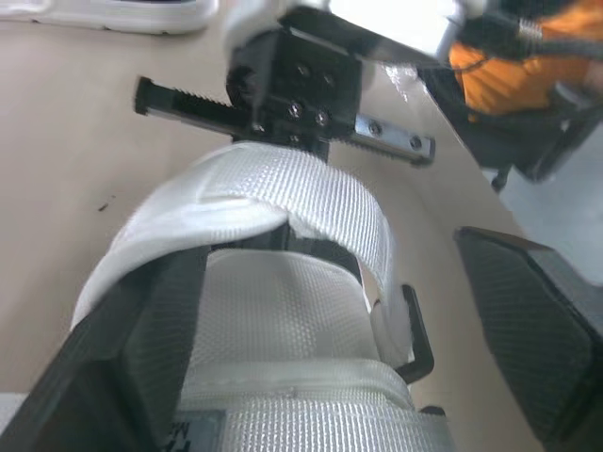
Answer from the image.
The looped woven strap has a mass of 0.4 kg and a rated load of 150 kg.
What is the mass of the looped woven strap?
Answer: The looped woven strap has a mass of 0.4 kg.
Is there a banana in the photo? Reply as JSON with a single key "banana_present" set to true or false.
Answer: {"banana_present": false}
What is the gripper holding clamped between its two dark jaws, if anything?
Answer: Nothing, the jaws are open
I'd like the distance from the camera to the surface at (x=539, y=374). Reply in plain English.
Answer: The surface at (x=539, y=374) appears at a camera distance of 69 millimeters.
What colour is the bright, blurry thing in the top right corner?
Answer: Orange
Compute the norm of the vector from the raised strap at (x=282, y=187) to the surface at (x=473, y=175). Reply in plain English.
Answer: A straight line from the raised strap at (x=282, y=187) to the surface at (x=473, y=175) would be 232 millimeters long.
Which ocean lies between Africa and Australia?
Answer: The Indian Ocean lies between Africa and Australia.
